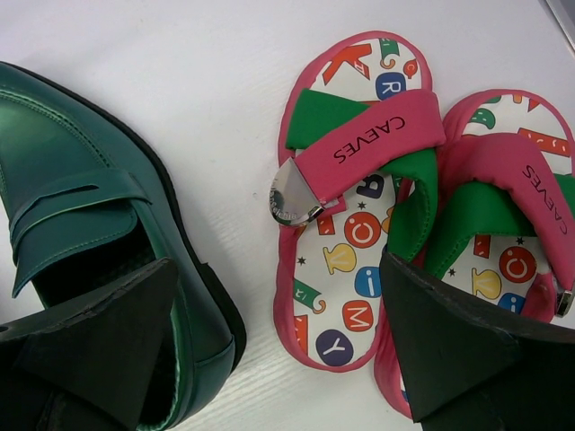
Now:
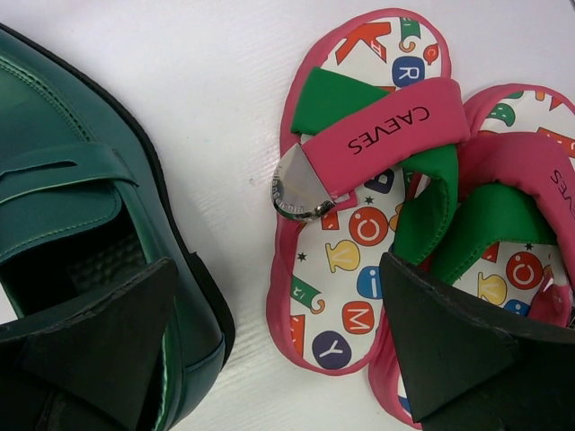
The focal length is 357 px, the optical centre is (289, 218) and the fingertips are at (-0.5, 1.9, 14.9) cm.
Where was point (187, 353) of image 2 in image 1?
[197, 351]
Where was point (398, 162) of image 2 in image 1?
[379, 168]
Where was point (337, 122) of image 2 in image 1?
[324, 136]
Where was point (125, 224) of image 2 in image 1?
[142, 239]
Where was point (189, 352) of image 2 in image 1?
[199, 350]
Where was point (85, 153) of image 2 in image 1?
[106, 178]
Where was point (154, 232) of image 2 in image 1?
[166, 243]
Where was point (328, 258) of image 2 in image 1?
[326, 261]
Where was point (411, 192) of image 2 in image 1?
[402, 196]
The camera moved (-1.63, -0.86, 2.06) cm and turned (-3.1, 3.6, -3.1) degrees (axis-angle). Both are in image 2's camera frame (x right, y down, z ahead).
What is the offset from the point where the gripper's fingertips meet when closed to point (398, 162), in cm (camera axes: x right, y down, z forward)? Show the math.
Match in image 1: (379, 168)
Lens distortion: small
Corrected for the turn = (379, 168) rotated by (3.1, -3.6, 3.1) degrees = (359, 153)
Disparity in x = 359 - 398 = -39 px
Pixels from centre = 359 - 289 = 70 px
Depth = (focal length * move right - pixels from centre * move ahead) / disparity = (357 * (-1.63) - 70 * 2.06) / (-39) = (-581.91 - 144.2) / (-39) = -726.11 / (-39) = 18.6 cm
Right of the camera = (x - centre x) * depth / focal length = (398 - 289) * 18.6 / 357 = 5.7 cm
Down from the camera = (y - centre y) * depth / focal length = (162 - 218) * 18.6 / 357 = -2.9 cm
From the fingertips = (right, down, depth) - fingertips = (5.7, -2.9, 18.6) - (-0.5, 1.9, 14.9) = (6.2, -4.8, 3.7) cm
Would closing now pinch that exact spot? no
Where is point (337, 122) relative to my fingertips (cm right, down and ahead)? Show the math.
Match in image 1: (324, 136)
Lens distortion: small
Corrected for the turn = (324, 136) rotated by (3.1, -3.6, 3.1) degrees = (307, 117)
Disparity in x = 307 - 337 = -30 px
Pixels from centre = 307 - 289 = 18 px
Depth = (focal length * move right - pixels from centre * move ahead) / disparity = (357 * (-1.63) - 18 * 2.06) / (-30) = (-581.91 - 37.08) / (-30) = -618.99 / (-30) = 20.6 cm
Right of the camera = (x - centre x) * depth / focal length = (337 - 289) * 20.6 / 357 = 2.8 cm
Down from the camera = (y - centre y) * depth / focal length = (122 - 218) * 20.6 / 357 = -5.5 cm
From the fingertips = (right, down, depth) - fingertips = (2.8, -5.5, 20.6) - (-0.5, 1.9, 14.9) = (3.3, -7.4, 5.7) cm
Would closing now pinch that exact spot? no
